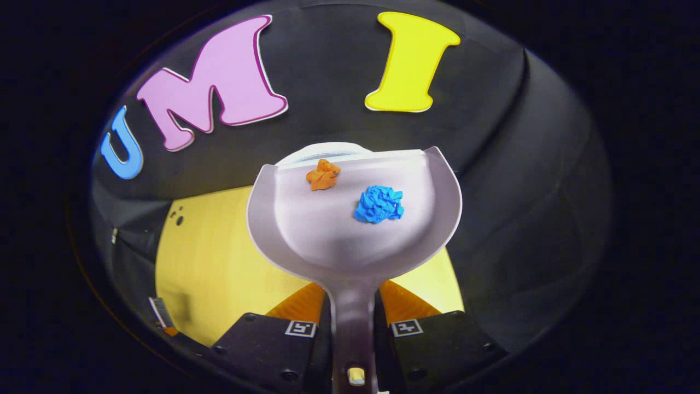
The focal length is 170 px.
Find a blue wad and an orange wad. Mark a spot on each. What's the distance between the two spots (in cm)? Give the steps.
Blue wad: pixel (379, 205), depth ≈ 16.9 cm
Orange wad: pixel (324, 175), depth ≈ 19.3 cm
Difference in the image plane ≈ 6.9 cm
Depth difference = 19.3 - 16.9 = 2.4 cm
Total distance = √(difference in the image plane² + depth difference²) = √(6.9² + 2.4²) = 7.3 cm
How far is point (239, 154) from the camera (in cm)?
34.4
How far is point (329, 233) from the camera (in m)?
0.172
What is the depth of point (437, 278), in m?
0.347
